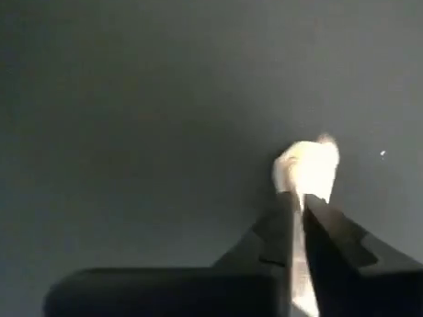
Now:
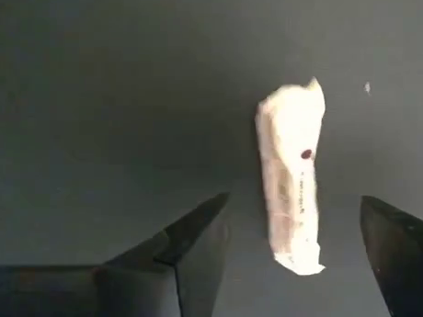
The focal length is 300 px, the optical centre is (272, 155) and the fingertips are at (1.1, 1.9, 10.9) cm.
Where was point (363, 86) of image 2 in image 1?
[379, 155]
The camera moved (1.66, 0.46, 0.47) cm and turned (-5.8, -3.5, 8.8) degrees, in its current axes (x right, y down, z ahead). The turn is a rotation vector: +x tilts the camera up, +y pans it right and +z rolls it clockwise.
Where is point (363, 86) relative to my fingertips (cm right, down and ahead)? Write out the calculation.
Match in image 1: (379, 155)
Lens distortion: small
Corrected for the turn = (379, 155) rotated by (5.8, 3.5, -8.8) degrees = (397, 106)
Parallax in x = 397 - 363 = 34 px
Pixels from centre = 397 - 272 = 125 px
Depth = (focal length · move right - pixels from centre · move ahead) / parallax = (300 · 1.66 - 125 · 0.47) / 34 = (498 - 58.75) / 34 = 439.25 / 34 = 12.9 cm
Right of the camera = (x - centre x) · depth / focal length = (363 - 272) · 12.9 / 300 = 3.9 cm
Down from the camera = (y - centre y) · depth / focal length = (86 - 155) · 12.9 / 300 = -3.0 cm
From the fingertips = (right, down, depth) - fingertips = (3.9, -3.0, 12.9) - (1.1, 1.9, 10.9) = (2.8, -4.9, 2.0) cm
If I closed now, would that point be between the fingertips? no
